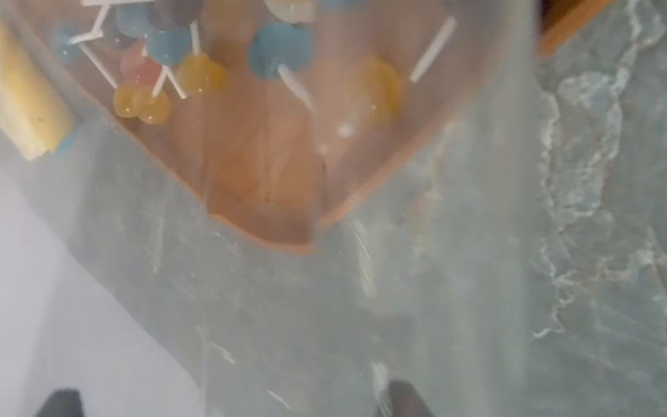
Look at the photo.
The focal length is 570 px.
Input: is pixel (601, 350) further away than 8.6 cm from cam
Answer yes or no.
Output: yes
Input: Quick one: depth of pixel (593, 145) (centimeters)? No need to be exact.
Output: In camera coordinates, pixel (593, 145) has a depth of 14 cm.
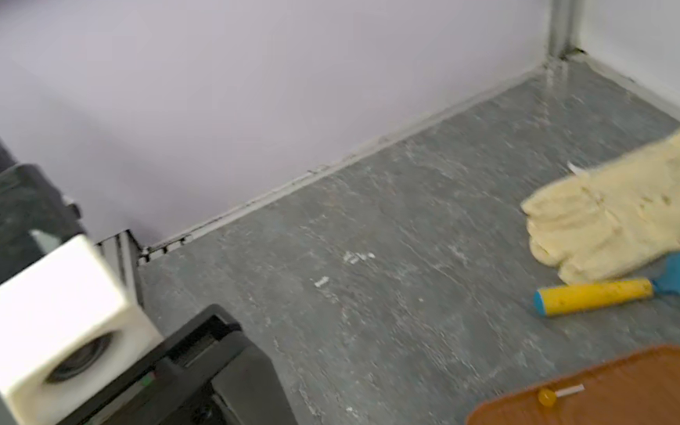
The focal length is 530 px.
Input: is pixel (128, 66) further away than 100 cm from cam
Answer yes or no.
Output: no
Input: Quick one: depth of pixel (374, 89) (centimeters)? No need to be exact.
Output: In camera coordinates, pixel (374, 89) has a depth of 80 cm.
